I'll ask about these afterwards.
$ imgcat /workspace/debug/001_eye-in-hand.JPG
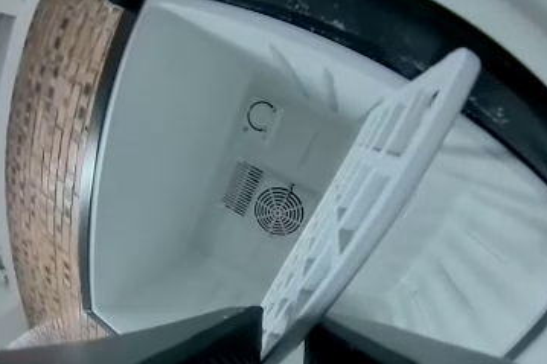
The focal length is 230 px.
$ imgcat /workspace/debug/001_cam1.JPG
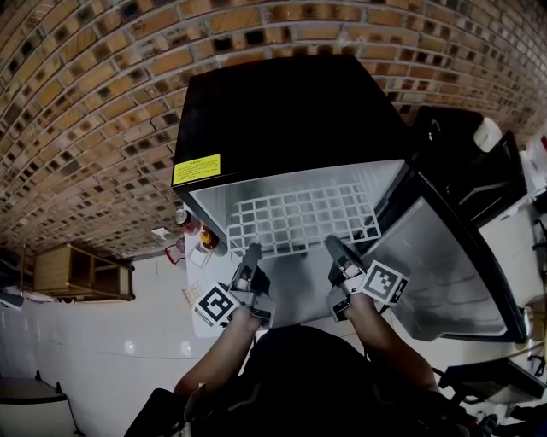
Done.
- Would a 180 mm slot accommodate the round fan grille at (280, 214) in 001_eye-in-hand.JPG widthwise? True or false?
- true
